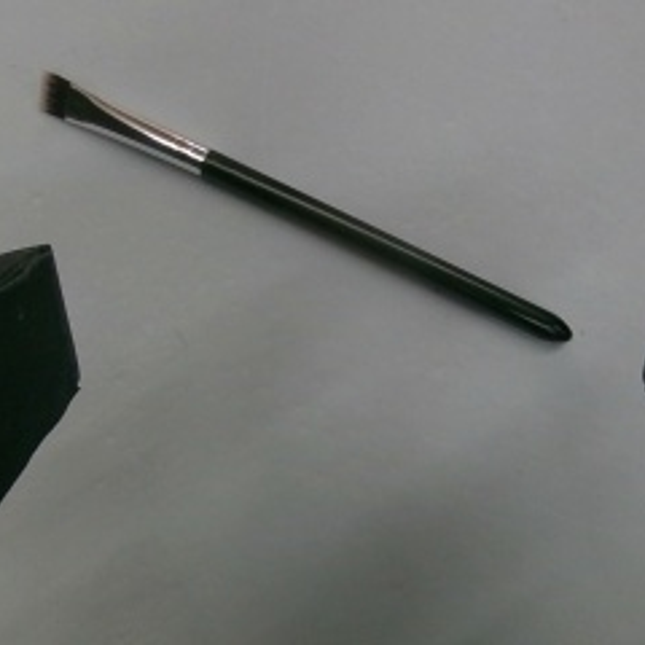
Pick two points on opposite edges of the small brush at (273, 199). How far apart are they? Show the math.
Actual span ≈ 15.1 cm
Opposite edges: (44, 90), (566, 339)
Apparent span = sqrt((566 - 44)^2 + (339 - 90)^2) = 578 px
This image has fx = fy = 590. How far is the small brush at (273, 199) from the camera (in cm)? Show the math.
Depth = focal length * actual span / apparent span = 590 * 15.1 / 578 = 15.4 cm
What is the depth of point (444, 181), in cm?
15.5
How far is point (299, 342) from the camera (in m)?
0.14
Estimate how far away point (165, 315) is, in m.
0.14
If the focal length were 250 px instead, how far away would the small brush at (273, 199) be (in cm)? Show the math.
Depth = focal length * actual span / apparent span = 250 * 15.1 / 578 = 6.5 cm
